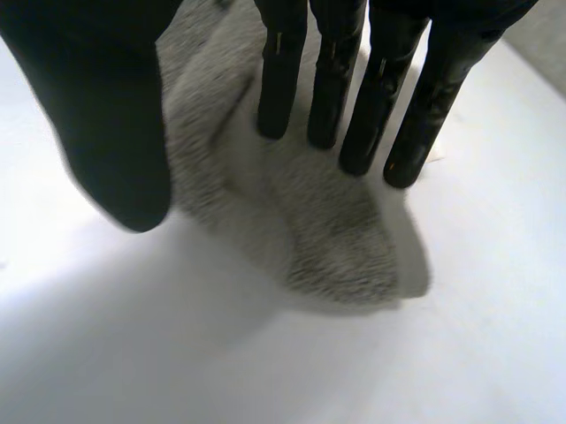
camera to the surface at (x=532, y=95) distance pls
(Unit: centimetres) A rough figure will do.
approximately 50 cm
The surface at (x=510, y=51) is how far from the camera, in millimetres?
approximately 562 mm
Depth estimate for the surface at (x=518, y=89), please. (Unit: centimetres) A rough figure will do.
approximately 50 cm
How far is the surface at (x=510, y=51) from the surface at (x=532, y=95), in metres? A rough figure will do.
approximately 0.11 m
